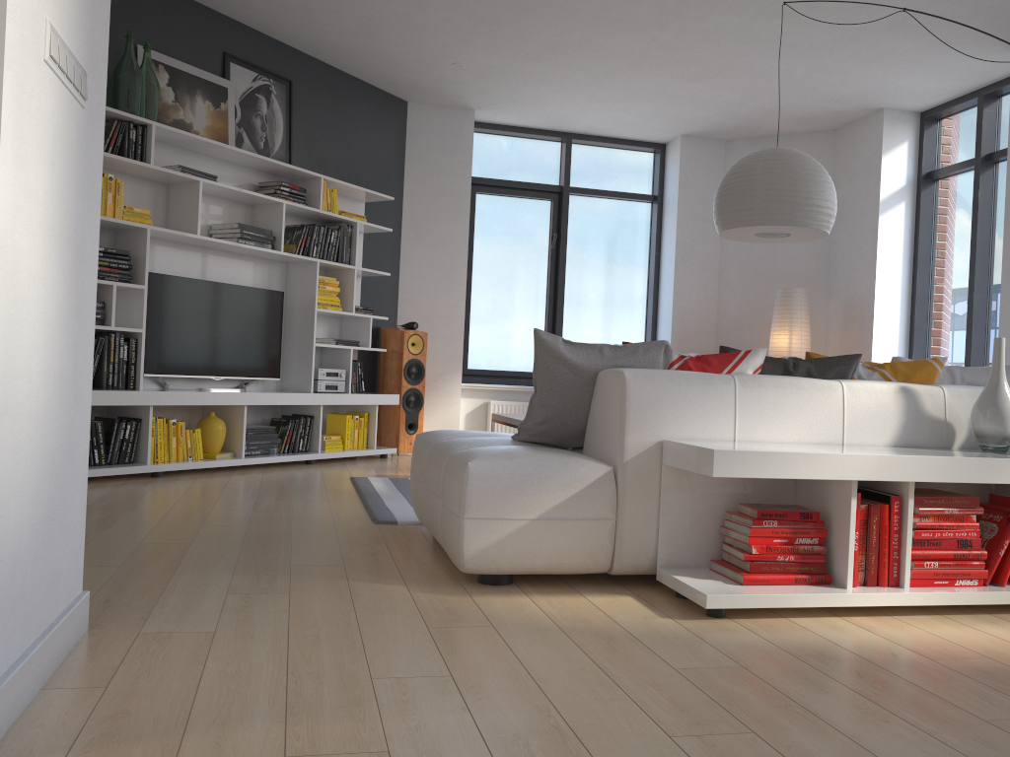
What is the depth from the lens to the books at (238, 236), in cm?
584.7
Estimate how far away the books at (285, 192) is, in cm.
611.6
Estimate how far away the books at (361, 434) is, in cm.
676.1
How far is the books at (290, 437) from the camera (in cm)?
608.3
